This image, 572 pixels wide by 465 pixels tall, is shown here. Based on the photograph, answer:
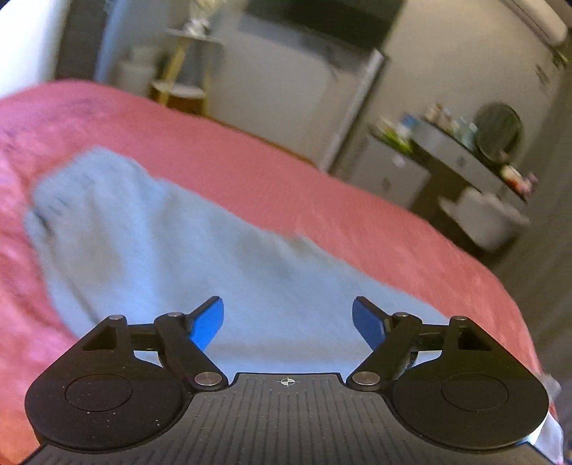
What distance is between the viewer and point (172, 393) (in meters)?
0.052

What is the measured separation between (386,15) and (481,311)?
1710mm

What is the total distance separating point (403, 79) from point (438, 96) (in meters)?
0.261

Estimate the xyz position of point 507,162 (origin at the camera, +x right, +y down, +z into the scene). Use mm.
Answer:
(1652, -544, 1432)

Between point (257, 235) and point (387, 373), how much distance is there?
0.257 meters

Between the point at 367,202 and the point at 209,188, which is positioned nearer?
the point at 209,188

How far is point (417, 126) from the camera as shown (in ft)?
4.815

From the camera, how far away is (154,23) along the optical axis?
1404 millimetres

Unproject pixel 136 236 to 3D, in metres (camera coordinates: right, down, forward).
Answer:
(-0.159, 0.002, 0.253)

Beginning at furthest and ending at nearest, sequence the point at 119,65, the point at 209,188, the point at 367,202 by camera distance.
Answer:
the point at 119,65 → the point at 367,202 → the point at 209,188

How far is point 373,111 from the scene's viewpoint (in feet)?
5.108

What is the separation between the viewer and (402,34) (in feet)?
4.033

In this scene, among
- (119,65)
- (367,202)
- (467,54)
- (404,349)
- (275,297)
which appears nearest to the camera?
(404,349)

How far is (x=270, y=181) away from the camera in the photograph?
0.501 meters

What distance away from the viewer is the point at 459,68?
1.237 metres

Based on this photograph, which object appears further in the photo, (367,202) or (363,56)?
(363,56)

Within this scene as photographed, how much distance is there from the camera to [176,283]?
230 mm

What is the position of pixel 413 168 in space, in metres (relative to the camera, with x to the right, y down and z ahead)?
(0.717, -0.377, 1.359)

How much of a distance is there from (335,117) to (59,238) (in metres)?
1.789

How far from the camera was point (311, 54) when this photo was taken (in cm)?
149.9

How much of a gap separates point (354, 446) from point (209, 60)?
2098 mm

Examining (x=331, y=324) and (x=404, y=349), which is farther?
(x=331, y=324)

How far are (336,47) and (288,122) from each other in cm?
65.0
